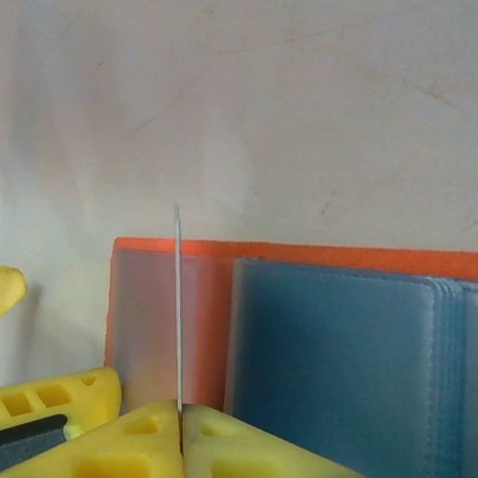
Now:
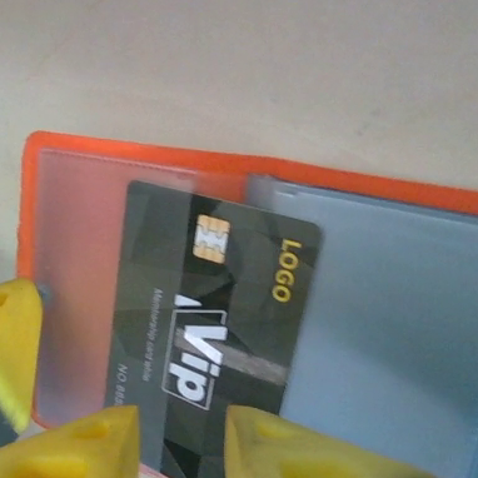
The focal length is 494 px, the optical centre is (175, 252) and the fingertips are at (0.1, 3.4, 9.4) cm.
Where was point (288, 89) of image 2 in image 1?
[266, 183]
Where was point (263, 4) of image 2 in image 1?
[242, 119]
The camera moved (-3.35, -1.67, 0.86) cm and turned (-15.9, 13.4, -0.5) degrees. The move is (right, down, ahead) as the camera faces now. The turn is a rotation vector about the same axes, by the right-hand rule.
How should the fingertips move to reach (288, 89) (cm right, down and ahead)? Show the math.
In image 1: (266, 183)
Lens distortion: small
Without the rotation = (266, 183) rotated by (15.9, -13.4, 0.5) degrees = (153, 36)
Shift in x = 153 - 288 = -135 px
Pixels from centre = 153 - 175 = -22 px
Depth = (focal length · move right - pixels from centre · move ahead) / shift = (494 · (-3.35) - (-22) · 0.86) / (-135) = (-1654.9 - (-18.92)) / (-135) = -1635.98 / (-135) = 12.1 cm
Right of the camera = (x - centre x) · depth / focal length = (288 - 175) · 12.1 / 494 = 2.8 cm
Down from the camera = (y - centre y) · depth / focal length = (89 - 252) · 12.1 / 494 = -4.0 cm
From the fingertips = (right, down, depth) - fingertips = (2.8, -4.0, 12.1) - (0.1, 3.4, 9.4) = (2.7, -7.4, 2.7) cm
Between the fingers? no
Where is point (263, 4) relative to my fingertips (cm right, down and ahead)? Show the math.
In image 1: (242, 119)
Lens distortion: small
Without the rotation = (242, 119) rotated by (15.9, -13.4, 0.5) degrees = (128, -44)
Shift in x = 128 - 263 = -135 px
Pixels from centre = 128 - 175 = -47 px
Depth = (focal length · move right - pixels from centre · move ahead) / shift = (494 · (-3.35) - (-47) · 0.86) / (-135) = (-1654.9 - (-40.42)) / (-135) = -1614.48 / (-135) = 12.0 cm
Right of the camera = (x - centre x) · depth / focal length = (263 - 175) · 12.0 / 494 = 2.1 cm
Down from the camera = (y - centre y) · depth / focal length = (4 - 252) · 12.0 / 494 = -6.0 cm
From the fingertips = (right, down, depth) - fingertips = (2.1, -6.0, 12.0) - (0.1, 3.4, 9.4) = (2.0, -9.4, 2.6) cm
Between the fingers? no
